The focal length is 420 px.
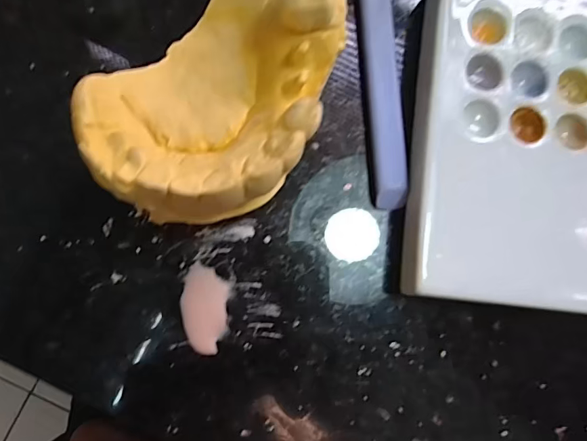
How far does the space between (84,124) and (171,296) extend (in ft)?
0.16

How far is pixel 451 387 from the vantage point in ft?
0.42

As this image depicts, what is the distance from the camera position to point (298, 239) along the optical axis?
0.12m

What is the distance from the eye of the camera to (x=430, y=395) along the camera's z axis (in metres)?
0.13

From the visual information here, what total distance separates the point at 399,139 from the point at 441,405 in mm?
79

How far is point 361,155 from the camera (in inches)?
5.23

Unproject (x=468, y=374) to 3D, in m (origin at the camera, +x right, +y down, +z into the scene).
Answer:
(0.050, 0.046, 0.129)

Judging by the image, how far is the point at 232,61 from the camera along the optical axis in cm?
11.4

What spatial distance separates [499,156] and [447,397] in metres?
0.07

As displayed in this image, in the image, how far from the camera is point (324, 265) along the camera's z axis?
0.412 feet

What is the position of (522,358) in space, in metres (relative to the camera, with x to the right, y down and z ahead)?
(0.067, 0.042, 0.133)

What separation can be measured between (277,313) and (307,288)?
0.01 meters

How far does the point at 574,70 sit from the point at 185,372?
0.14 m

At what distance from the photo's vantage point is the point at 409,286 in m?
0.13

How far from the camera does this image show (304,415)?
11.6 centimetres

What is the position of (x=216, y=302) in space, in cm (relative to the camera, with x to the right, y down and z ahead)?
(-2.2, 2.3, 11.6)

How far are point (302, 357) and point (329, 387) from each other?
1.1cm

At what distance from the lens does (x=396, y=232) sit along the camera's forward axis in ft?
0.43
